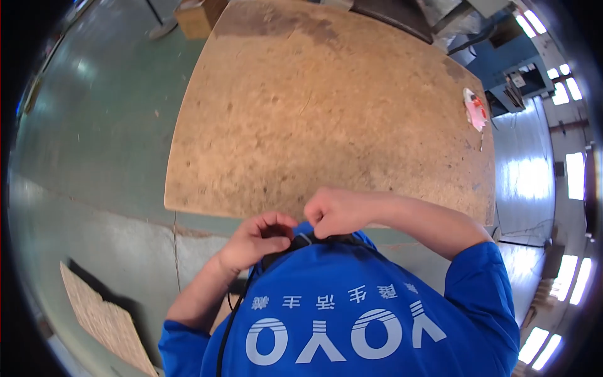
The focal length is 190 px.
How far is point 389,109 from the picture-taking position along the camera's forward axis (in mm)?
618

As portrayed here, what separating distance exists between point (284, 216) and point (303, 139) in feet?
1.053

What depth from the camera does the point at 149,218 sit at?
115.9 cm

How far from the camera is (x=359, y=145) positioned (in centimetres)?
59.8

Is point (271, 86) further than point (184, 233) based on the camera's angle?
No

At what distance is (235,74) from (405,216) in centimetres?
65.0

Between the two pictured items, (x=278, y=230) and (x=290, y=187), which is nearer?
(x=278, y=230)

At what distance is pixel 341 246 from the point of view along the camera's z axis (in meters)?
0.302

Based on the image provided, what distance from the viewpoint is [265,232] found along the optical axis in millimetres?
331

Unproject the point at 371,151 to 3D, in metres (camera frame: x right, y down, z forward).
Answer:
(0.226, -0.132, 0.606)

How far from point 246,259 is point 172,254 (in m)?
1.335

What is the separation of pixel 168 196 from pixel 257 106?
0.402m

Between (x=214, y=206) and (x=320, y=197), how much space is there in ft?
1.250

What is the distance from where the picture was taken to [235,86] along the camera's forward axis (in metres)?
0.544

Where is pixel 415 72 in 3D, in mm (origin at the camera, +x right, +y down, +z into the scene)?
(513, -539, 647)

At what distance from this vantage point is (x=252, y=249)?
0.274 m

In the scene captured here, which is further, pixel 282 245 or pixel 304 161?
pixel 304 161

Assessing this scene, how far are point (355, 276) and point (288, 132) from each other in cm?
45.6

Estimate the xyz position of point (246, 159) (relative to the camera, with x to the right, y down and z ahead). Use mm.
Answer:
(-165, -91, 545)

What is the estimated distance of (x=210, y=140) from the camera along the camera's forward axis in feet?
1.739

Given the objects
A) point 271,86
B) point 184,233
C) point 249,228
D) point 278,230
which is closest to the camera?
point 249,228

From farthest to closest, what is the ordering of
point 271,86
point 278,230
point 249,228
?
1. point 271,86
2. point 278,230
3. point 249,228

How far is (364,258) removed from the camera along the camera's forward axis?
0.874 feet
